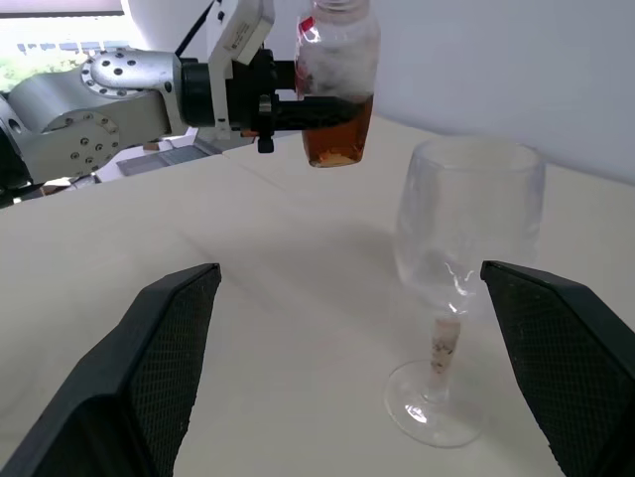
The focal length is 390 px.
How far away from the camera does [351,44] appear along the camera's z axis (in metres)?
0.248

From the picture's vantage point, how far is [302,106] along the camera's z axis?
274 millimetres

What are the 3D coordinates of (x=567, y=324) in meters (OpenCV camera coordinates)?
(0.047, 0.016, 0.070)

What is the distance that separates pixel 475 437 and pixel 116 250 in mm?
414

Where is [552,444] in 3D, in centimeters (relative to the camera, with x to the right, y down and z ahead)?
(4.5, 3.9, 7.3)

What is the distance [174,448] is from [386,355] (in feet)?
0.816

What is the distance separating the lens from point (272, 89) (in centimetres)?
27.3

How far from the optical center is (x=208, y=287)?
95 millimetres

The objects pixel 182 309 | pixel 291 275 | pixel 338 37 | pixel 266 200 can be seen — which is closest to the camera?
pixel 182 309

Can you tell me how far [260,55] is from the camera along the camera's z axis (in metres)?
0.260

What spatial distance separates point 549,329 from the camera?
75mm

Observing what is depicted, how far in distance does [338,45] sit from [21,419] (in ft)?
1.117

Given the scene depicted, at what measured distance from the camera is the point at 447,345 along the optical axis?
0.743 ft

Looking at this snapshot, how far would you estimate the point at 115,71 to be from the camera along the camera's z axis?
26.4 cm

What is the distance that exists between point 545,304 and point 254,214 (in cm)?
46.5

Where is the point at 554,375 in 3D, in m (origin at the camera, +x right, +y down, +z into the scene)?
(0.046, 0.026, 0.073)

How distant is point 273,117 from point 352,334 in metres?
0.181

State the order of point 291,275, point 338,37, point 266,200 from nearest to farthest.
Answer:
1. point 338,37
2. point 291,275
3. point 266,200

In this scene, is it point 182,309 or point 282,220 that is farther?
point 282,220

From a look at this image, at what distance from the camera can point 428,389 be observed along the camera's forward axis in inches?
10.61

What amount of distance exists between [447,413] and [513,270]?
0.204 meters

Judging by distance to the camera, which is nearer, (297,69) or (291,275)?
(297,69)

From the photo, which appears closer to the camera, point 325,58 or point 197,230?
point 325,58
